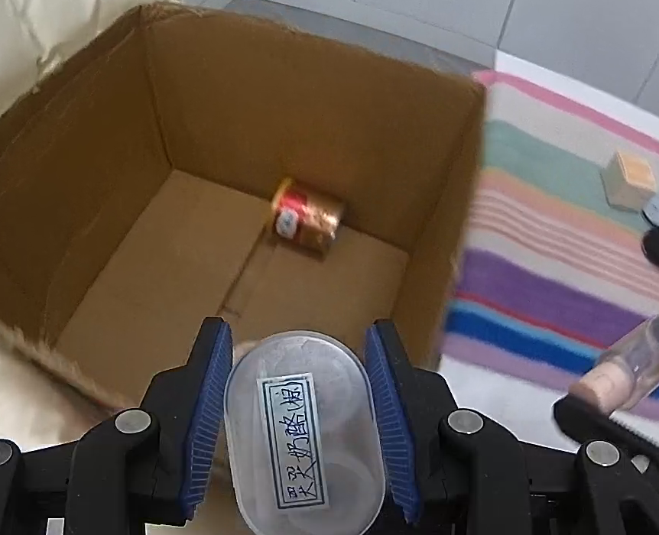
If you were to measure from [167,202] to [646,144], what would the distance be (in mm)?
648

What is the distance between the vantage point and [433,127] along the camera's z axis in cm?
34.2

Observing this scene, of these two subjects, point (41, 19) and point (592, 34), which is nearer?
point (41, 19)

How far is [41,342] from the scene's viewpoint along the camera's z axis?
1.222 ft

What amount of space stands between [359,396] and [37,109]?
0.31m

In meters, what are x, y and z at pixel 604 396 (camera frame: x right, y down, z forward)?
(0.104, 0.051, 0.152)

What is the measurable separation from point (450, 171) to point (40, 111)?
0.33 metres

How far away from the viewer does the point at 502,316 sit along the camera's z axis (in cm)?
41.0

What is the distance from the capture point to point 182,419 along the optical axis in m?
0.08

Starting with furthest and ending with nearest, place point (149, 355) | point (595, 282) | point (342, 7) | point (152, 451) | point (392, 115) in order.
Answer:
point (342, 7) → point (595, 282) → point (149, 355) → point (392, 115) → point (152, 451)

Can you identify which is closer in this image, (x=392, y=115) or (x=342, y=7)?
(x=392, y=115)

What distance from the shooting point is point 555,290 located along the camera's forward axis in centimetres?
42.7

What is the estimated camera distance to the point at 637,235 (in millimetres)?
469

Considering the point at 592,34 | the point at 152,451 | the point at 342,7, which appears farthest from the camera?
the point at 342,7

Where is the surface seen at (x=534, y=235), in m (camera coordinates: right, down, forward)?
(0.214, -0.029, 0.455)

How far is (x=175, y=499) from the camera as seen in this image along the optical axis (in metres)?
0.07

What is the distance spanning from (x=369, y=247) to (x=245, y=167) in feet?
0.49

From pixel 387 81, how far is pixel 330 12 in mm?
1254

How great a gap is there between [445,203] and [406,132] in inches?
2.51

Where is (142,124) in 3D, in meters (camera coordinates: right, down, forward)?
(-0.182, -0.137, 0.417)

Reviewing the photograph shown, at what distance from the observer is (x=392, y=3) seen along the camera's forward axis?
125.7 cm

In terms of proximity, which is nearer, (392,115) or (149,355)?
(392,115)

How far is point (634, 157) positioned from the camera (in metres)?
0.47
